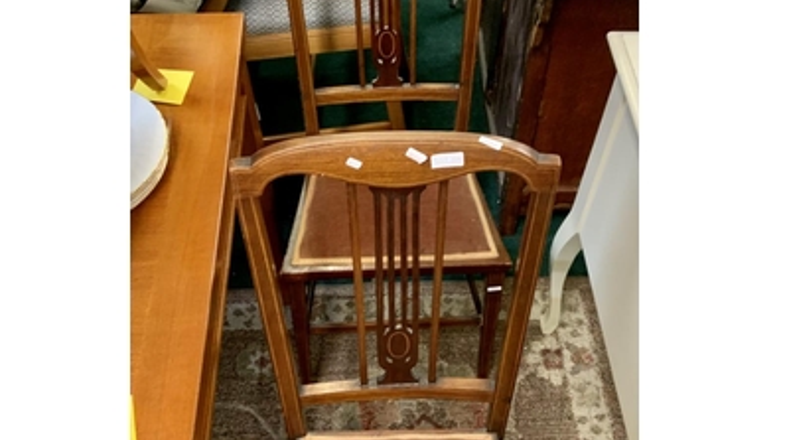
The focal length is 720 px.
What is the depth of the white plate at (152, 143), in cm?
97.1
